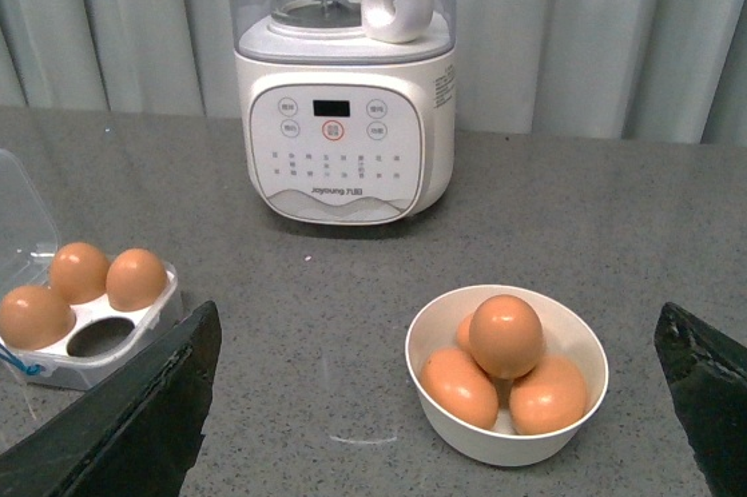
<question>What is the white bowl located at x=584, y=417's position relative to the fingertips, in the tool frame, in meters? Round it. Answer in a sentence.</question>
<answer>Move the gripper 0.10 m right, 0.18 m down and 0.11 m forward.</answer>
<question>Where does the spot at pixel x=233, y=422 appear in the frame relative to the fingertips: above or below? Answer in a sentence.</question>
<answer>In the frame, the spot at pixel x=233, y=422 is below the fingertips.</answer>
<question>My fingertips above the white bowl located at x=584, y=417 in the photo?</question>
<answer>Yes.</answer>
